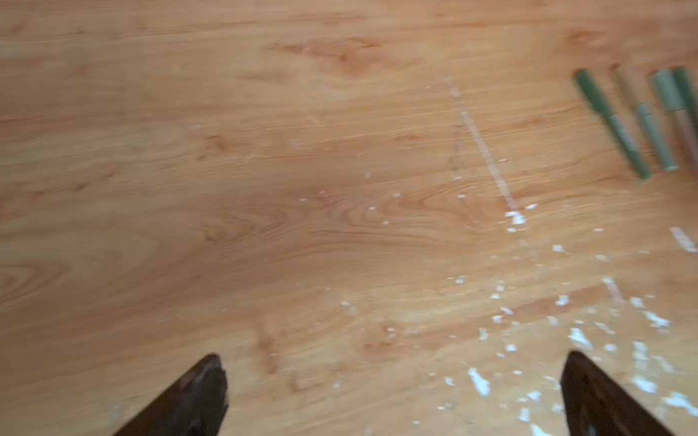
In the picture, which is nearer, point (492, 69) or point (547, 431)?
point (547, 431)

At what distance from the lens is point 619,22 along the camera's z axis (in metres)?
0.405

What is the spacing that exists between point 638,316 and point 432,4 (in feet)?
1.296

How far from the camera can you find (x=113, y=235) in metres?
0.305

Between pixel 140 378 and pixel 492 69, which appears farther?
pixel 492 69

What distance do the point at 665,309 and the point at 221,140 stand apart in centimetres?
43.8

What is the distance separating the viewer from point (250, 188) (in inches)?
12.56

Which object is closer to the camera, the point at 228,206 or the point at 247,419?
the point at 247,419

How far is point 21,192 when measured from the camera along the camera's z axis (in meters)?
0.316

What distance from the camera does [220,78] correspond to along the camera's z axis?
1.180 ft

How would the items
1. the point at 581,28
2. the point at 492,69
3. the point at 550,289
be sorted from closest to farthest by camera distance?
the point at 550,289
the point at 492,69
the point at 581,28

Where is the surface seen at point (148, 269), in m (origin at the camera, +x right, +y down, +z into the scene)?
(-0.158, 0.036, 0.296)

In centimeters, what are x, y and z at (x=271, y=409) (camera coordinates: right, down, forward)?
(-5.3, 12.6, 26.5)

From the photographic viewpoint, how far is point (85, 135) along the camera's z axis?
0.334 metres

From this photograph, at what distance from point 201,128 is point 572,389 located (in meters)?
0.346

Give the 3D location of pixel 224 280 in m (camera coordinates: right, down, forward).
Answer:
(-0.099, 0.045, 0.293)

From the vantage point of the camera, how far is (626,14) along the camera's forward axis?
1.347 feet

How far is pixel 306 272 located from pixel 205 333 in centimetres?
8.4

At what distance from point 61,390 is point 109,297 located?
2.31 inches

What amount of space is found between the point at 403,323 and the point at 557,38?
15.30 inches

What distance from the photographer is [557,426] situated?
0.259m

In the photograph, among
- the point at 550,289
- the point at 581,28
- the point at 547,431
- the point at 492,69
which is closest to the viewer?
the point at 547,431

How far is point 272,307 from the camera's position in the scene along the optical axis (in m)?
0.287
